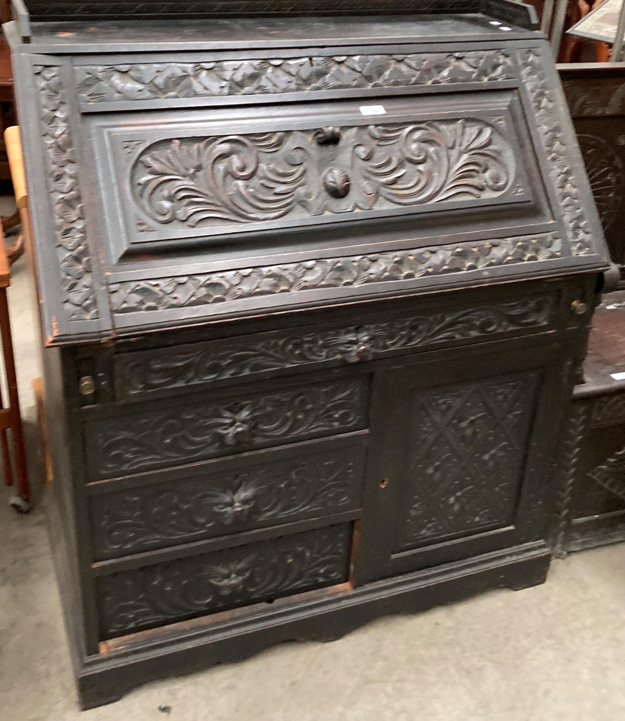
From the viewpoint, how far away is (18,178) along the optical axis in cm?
164

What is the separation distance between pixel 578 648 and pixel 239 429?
95 cm

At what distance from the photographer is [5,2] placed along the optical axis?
12.8 ft

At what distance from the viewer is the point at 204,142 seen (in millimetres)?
1299

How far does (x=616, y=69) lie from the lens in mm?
1821

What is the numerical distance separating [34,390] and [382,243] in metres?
1.38

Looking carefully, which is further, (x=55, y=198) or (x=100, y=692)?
(x=100, y=692)

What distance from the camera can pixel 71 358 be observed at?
3.92ft

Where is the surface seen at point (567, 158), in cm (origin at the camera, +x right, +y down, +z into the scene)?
(50, -39, 149)

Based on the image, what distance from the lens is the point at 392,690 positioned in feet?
5.28

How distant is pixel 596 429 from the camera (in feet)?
5.79

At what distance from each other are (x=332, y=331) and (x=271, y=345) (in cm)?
11

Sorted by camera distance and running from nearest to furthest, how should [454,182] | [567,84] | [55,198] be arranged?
1. [55,198]
2. [454,182]
3. [567,84]

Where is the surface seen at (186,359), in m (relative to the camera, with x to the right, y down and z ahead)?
(-0.21, 0.00, 1.26)

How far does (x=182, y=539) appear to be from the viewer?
145cm

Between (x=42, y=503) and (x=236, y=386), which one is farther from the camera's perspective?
(x=42, y=503)

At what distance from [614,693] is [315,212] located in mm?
1177

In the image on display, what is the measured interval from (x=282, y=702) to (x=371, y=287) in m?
0.87

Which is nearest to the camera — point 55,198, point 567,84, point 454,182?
point 55,198

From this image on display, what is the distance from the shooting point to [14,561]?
6.13 feet

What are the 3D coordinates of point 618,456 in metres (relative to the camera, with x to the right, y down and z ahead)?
(0.73, 0.23, 1.84)

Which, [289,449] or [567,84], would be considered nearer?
[289,449]

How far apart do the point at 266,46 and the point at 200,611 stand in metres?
1.10
